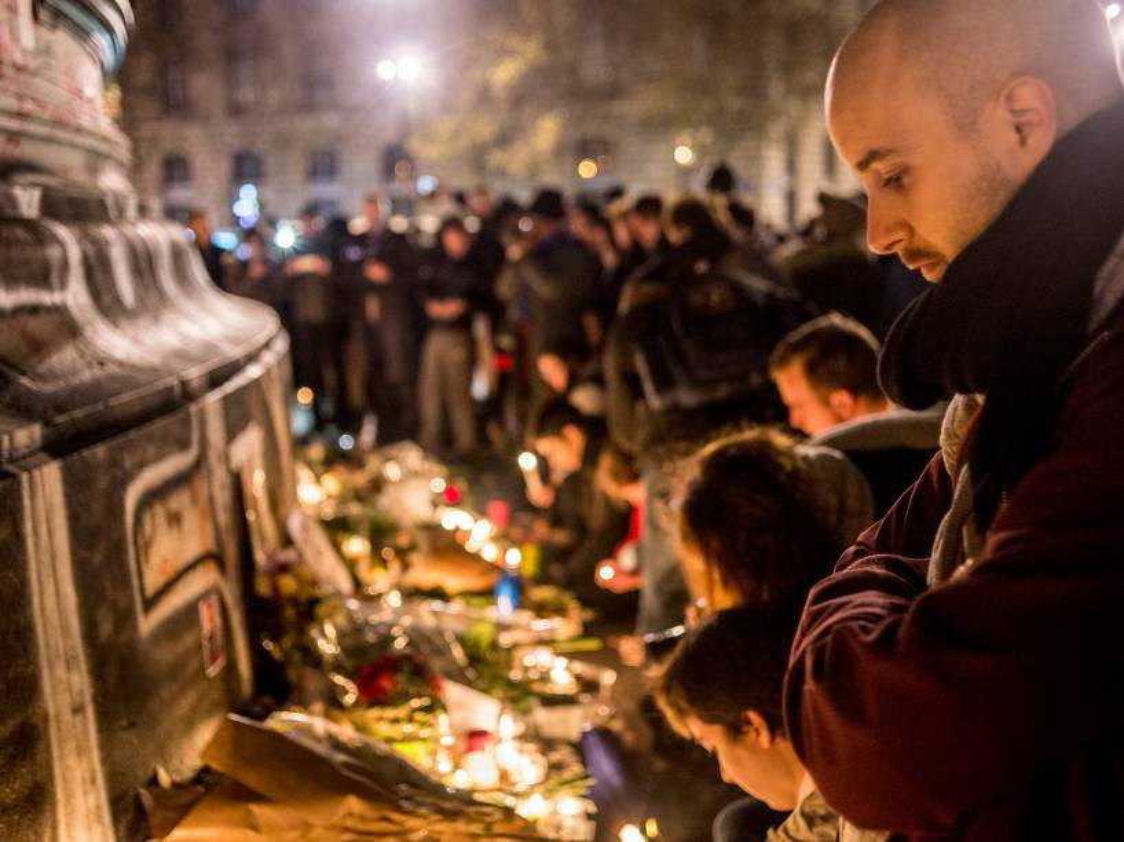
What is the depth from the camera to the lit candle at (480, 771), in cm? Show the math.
Edges: (481, 750), (481, 789)
Real size across the line of sight ≈ 12.7 cm
Size in the image = 789 − 750 = 39 px
Focal length ≈ 1230 px
Depth = focal length × real size ÷ size in the image = 1230 × 12.7 ÷ 39 = 400.5 cm
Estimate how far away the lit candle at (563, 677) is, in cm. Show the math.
Edges: (555, 658), (570, 693)
Real size across the line of sight ≈ 15.5 cm
Size in the image = √((570 − 555)² + (693 − 658)²) = 38 px
Depth = focal length × real size ÷ size in the image = 1230 × 15.5 ÷ 38 = 501.7 cm
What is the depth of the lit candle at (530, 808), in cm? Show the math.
Edges: (514, 807), (550, 807)
Real size across the line of sight ≈ 11.1 cm
Size in the image = 550 − 514 = 36 px
Depth = focal length × real size ÷ size in the image = 1230 × 11.1 ÷ 36 = 379.2 cm
